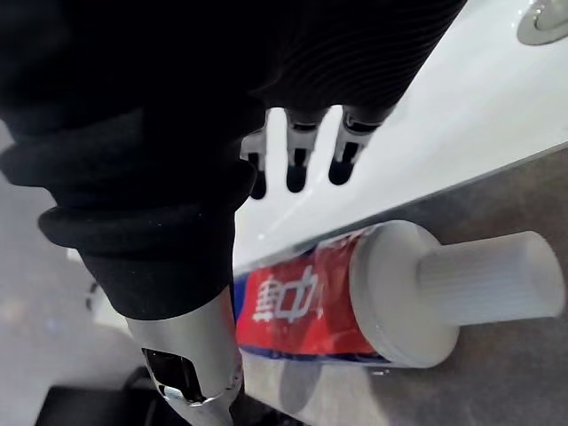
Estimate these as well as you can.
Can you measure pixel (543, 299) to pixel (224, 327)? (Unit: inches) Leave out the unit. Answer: 4.1
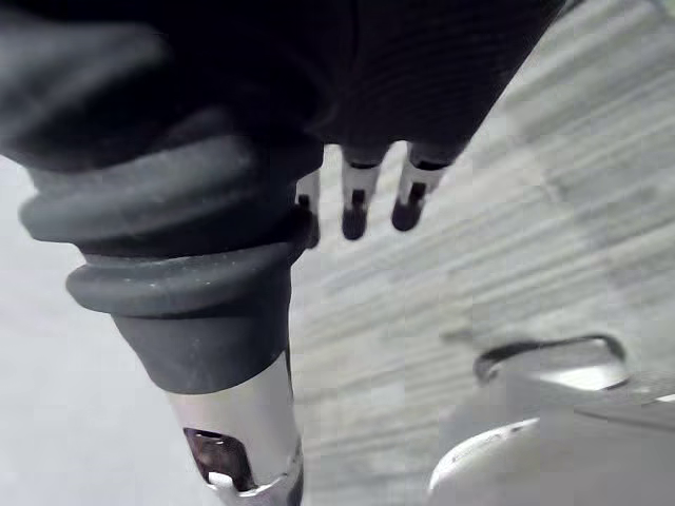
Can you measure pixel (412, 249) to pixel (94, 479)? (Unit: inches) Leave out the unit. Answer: 24.9
